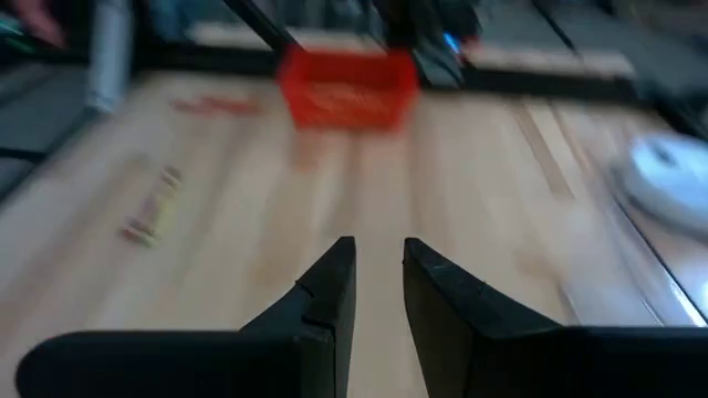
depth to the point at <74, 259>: 285 millimetres
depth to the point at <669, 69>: 2614 millimetres
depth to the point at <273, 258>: 296 millimetres
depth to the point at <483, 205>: 351 millimetres
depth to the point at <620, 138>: 449 millimetres
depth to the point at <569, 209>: 352 millimetres
